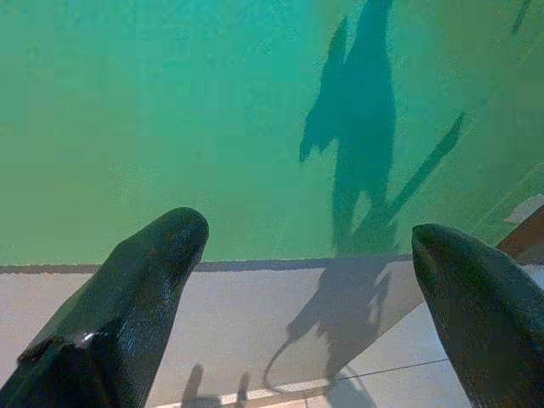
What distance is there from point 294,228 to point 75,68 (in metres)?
0.19

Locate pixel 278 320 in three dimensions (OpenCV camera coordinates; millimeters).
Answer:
(5, 150, 443)

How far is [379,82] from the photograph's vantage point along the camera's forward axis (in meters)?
0.21

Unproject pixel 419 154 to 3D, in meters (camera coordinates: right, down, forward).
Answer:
(0.111, -0.038, 0.263)

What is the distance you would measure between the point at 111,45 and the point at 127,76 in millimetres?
16

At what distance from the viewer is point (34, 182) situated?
206 mm

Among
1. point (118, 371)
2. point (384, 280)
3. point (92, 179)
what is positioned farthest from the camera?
point (384, 280)

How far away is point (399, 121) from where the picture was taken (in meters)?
0.24

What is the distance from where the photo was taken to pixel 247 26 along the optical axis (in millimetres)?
175

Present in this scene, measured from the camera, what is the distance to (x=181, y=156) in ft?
0.73

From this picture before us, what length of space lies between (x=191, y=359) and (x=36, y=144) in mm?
395

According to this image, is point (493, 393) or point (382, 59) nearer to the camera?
point (493, 393)

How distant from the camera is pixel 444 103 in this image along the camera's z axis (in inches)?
9.19

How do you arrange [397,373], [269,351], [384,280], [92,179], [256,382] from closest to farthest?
[92,179], [384,280], [269,351], [256,382], [397,373]

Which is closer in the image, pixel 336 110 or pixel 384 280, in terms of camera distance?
pixel 336 110

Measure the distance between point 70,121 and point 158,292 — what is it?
0.16 m

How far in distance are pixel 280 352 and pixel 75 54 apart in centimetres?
50.2

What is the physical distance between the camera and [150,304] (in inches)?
2.72

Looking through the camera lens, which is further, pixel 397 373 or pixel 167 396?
pixel 397 373

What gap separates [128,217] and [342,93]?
168 millimetres

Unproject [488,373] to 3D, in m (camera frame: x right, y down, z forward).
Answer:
(0.043, 0.034, 0.069)

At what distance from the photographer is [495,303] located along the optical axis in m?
0.07

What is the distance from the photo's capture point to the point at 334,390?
0.84m
